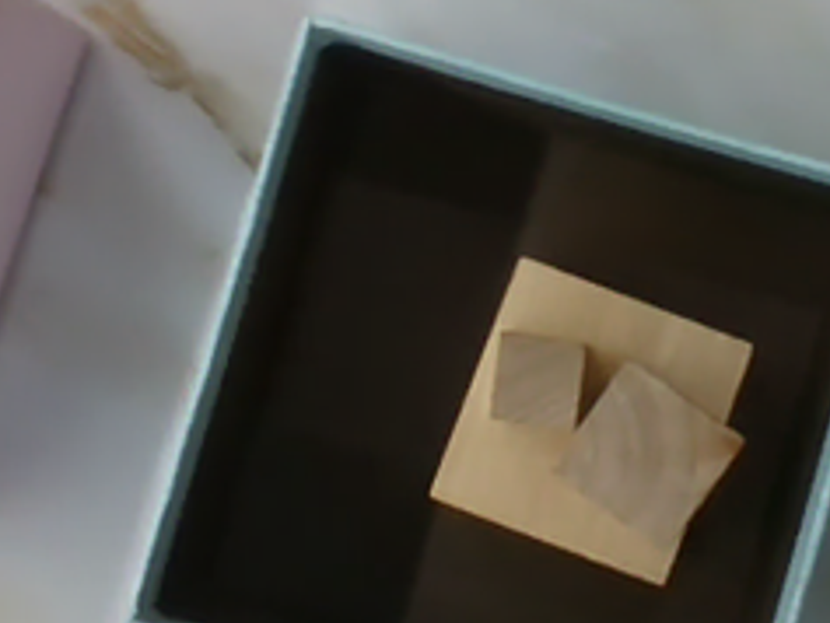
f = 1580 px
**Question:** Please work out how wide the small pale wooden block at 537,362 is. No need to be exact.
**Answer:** 2 cm.

